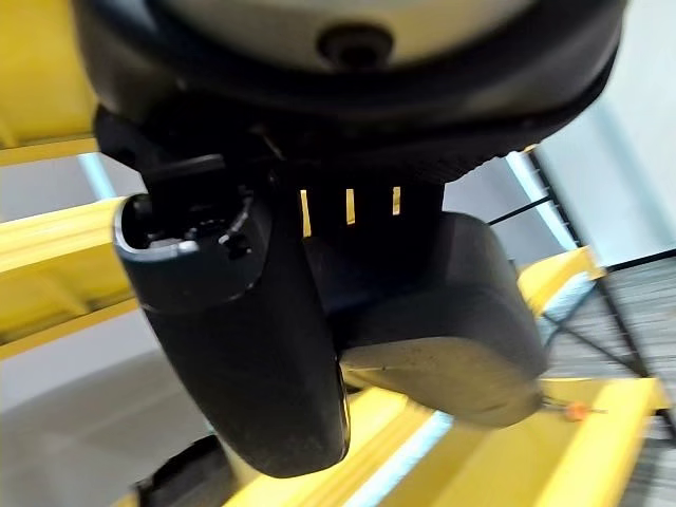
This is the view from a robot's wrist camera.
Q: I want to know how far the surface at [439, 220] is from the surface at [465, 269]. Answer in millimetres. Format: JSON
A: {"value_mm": 18}
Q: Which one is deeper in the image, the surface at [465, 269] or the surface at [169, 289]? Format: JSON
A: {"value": "surface at [465, 269]"}
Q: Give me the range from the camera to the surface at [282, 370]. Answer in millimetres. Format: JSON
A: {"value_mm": 65}
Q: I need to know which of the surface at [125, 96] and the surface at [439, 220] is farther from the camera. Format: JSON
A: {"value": "surface at [439, 220]"}
